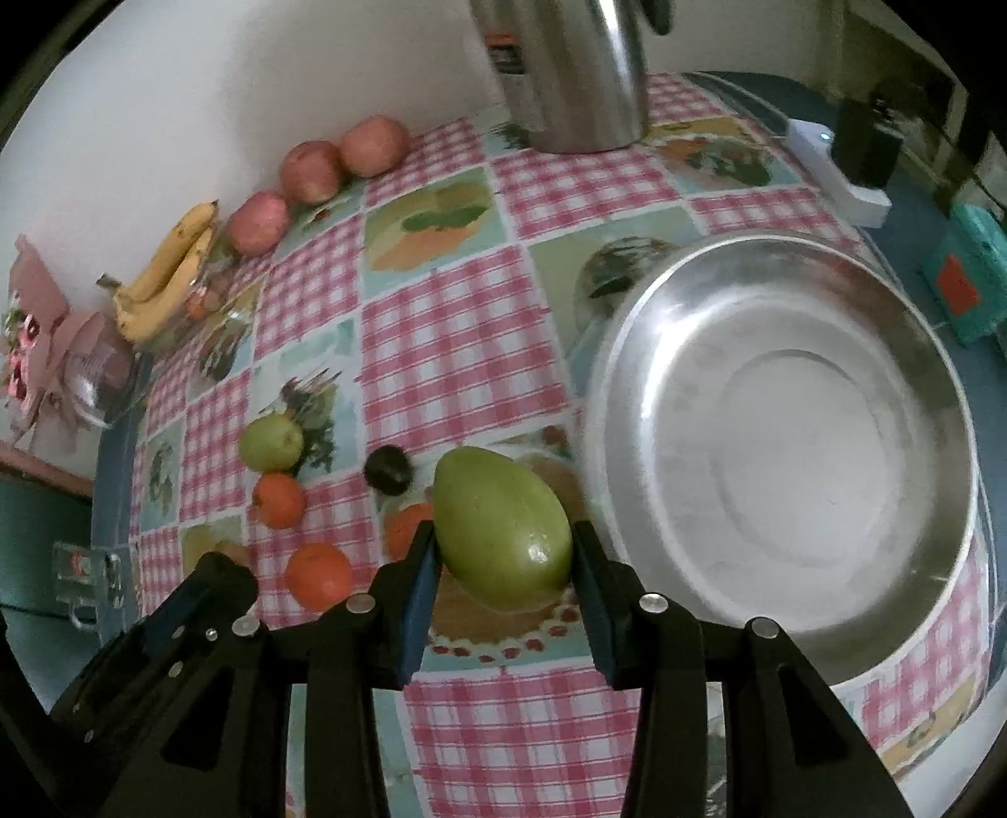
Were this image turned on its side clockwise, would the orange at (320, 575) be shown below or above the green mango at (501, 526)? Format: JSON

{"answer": "above"}

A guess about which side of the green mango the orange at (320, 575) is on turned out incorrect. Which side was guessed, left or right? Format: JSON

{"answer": "right"}

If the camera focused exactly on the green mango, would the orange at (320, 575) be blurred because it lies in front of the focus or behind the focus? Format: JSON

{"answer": "behind the focus"}

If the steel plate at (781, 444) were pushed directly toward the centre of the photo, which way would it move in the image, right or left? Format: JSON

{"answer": "left"}

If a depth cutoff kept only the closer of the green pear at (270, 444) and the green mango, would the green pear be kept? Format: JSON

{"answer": "no"}

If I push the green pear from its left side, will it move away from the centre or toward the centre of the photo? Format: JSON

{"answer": "toward the centre"}

